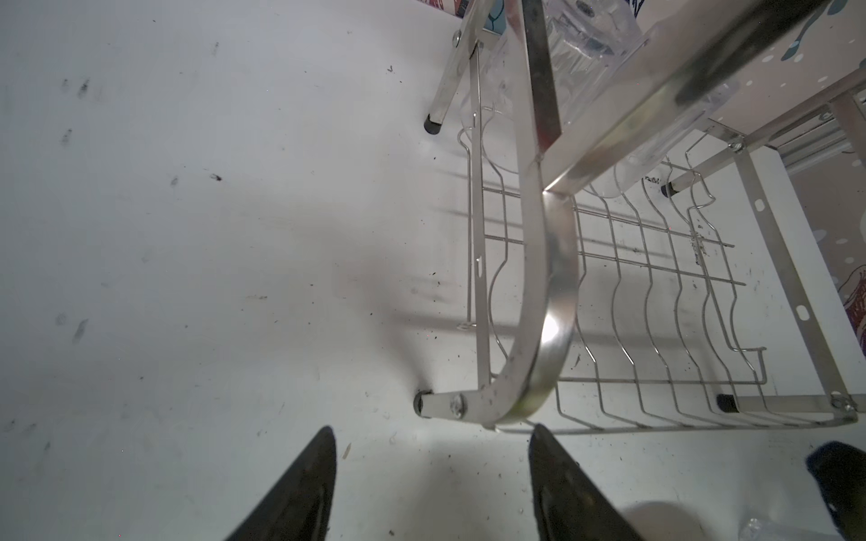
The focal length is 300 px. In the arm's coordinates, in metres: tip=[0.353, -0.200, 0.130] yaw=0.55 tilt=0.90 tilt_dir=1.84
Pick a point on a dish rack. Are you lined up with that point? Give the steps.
Dish rack: pixel (663, 369)
Where the gripper would land if lowered straight down: (368, 416)
Offset right in the picture ≈ 0.274 m
Offset up in the picture ≈ 0.030 m
Picture right, in the arm's axes = (cos(yaw), sin(yaw)) = (cos(0.55), sin(0.55)) = (0.853, 0.523)
Picture up, in the arm's axes = (-sin(yaw), cos(yaw)) = (-0.523, 0.853)
Move = offset right × picture right + offset up × picture up = 0.274 × (0.853, 0.523) + 0.030 × (-0.523, 0.853) = (0.218, 0.169) m
Goal = tip + move = (0.353, -0.200) + (0.218, 0.169) = (0.571, -0.031) m
Length of the move = √(0.218² + 0.169²) = 0.276 m
Lined up (within 0.02 m)? 0.276 ≥ 0.02, so no
